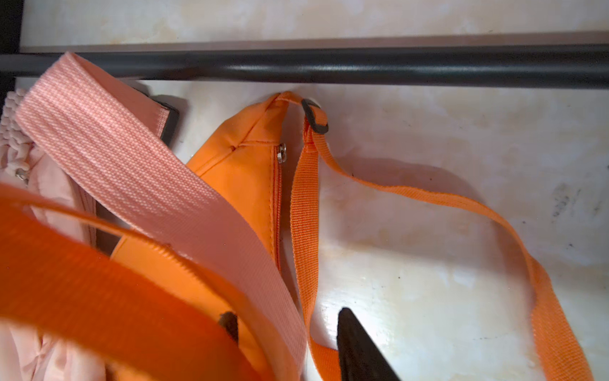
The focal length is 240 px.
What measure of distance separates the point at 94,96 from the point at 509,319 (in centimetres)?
24.5

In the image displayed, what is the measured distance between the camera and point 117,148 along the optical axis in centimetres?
9.3

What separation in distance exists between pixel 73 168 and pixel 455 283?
21.1 centimetres

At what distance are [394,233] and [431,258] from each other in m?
0.03

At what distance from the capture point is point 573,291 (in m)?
0.15

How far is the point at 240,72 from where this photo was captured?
163 mm

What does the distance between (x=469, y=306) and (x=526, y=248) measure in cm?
4.6

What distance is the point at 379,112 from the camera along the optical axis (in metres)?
0.17

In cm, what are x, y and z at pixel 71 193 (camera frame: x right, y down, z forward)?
(-18.4, 0.3, 17.6)

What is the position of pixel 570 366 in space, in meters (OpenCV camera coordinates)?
(0.140, 0.086, 0.140)

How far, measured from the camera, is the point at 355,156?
0.565 feet

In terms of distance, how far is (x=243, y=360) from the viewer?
81 mm

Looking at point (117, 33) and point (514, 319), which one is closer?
point (514, 319)

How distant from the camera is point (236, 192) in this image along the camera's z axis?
158 millimetres

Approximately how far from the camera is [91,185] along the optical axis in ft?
0.30

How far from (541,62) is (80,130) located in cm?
21.8

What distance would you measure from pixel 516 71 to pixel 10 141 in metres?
0.35

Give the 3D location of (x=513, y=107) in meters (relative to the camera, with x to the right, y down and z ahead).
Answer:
(0.128, -0.048, 0.158)

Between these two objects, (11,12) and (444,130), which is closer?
(444,130)

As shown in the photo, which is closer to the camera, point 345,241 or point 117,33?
point 345,241

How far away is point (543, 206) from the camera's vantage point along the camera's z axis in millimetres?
155
